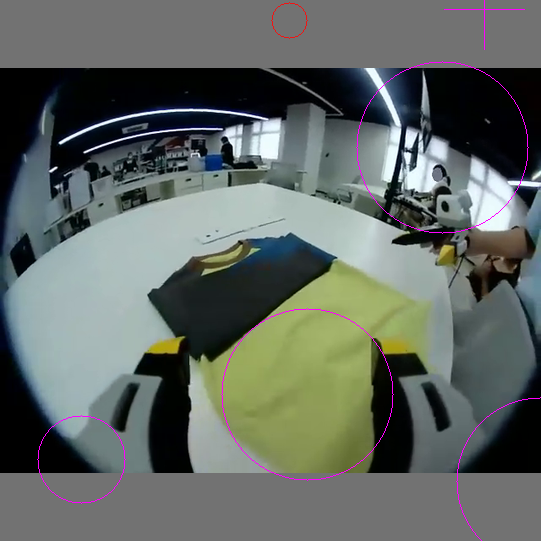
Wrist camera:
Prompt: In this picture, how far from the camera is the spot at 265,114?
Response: Roughly 434.4 centimeters.

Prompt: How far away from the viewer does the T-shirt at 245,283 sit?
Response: Depth: 28.3 centimeters.

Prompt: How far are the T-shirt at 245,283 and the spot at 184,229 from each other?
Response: Around 30.8 centimeters, point to point.

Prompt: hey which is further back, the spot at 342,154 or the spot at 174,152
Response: That's the spot at 174,152.

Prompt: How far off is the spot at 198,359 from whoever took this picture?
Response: Maybe 16.5 centimeters.

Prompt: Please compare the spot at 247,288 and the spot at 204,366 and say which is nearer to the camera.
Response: The spot at 204,366 is the nearer one.

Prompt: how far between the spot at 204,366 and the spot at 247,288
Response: Estimated: 13.9 centimeters.

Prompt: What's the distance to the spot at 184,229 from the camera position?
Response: The spot at 184,229 sits about 45.6 centimeters away.

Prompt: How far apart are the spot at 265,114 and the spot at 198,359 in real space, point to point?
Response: Roughly 666.4 centimeters.

